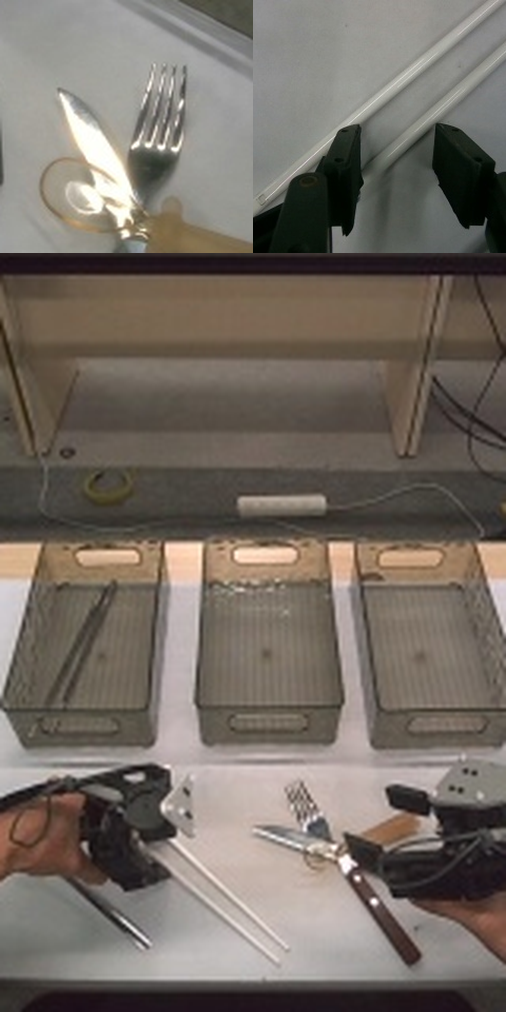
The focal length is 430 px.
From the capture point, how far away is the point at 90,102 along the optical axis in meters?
0.24

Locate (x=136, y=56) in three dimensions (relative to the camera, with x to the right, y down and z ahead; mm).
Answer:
(5, -41, 255)

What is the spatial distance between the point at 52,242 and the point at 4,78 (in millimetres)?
108

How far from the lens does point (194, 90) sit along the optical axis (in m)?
0.24

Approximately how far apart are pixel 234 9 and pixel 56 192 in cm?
14.1

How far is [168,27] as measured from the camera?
0.880ft

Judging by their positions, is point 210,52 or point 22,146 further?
point 210,52

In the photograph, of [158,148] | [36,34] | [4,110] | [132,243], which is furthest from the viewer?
[36,34]

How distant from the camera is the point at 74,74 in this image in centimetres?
25.1

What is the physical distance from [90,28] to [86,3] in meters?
0.03

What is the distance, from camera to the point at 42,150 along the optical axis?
0.728 ft

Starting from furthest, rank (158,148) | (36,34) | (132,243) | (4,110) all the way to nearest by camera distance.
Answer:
(36,34), (4,110), (158,148), (132,243)

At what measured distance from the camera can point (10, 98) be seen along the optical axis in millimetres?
244

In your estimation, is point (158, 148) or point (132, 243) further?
point (158, 148)

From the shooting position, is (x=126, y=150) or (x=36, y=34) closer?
(x=126, y=150)

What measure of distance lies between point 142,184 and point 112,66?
3.12 inches

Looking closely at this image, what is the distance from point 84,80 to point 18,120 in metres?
0.04

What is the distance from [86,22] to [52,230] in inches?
5.48

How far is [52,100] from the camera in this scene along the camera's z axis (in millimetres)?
241

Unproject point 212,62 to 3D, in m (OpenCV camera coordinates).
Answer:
(0.048, -0.036, 0.248)

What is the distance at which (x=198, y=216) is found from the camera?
0.643 ft

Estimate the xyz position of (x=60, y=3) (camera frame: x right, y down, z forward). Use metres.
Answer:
(-0.046, -0.086, 0.292)

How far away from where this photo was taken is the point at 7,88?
0.25m
